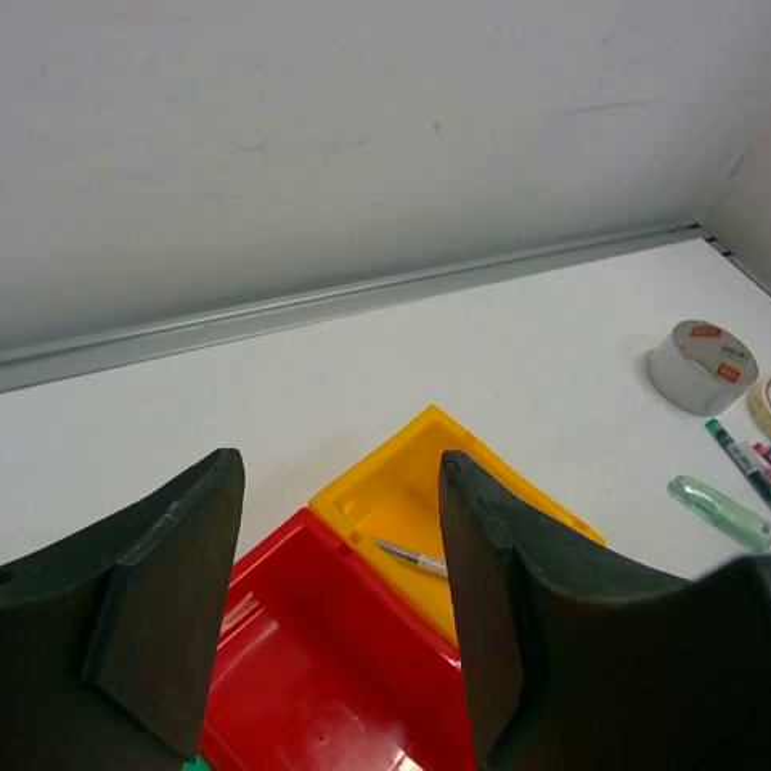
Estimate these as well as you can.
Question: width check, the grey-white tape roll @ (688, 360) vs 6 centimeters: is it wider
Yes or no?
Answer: yes

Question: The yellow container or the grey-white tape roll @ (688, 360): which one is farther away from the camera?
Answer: grey-white tape roll

